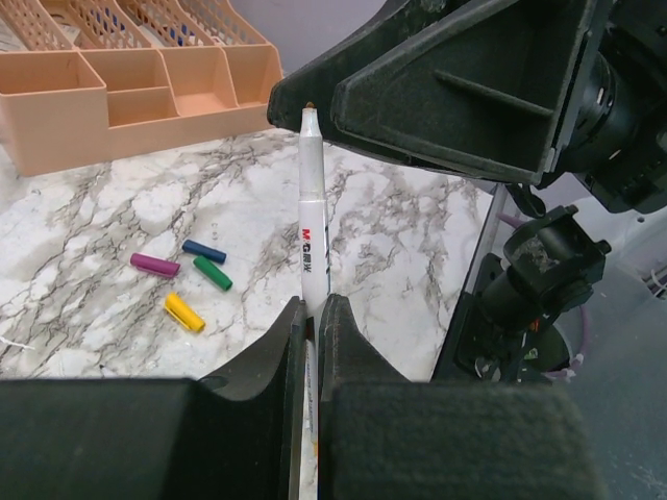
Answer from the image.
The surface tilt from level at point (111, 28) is 88 degrees.
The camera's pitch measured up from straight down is 46 degrees.
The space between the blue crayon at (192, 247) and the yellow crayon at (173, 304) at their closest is 5 cm.
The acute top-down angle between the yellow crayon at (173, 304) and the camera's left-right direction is 34 degrees.
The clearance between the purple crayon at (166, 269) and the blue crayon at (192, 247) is 2 cm.
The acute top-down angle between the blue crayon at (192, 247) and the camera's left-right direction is 9 degrees.
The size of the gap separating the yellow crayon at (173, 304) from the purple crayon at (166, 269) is 2 cm.
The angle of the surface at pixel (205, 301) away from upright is 90 degrees.
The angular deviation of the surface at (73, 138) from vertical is 1 degree.
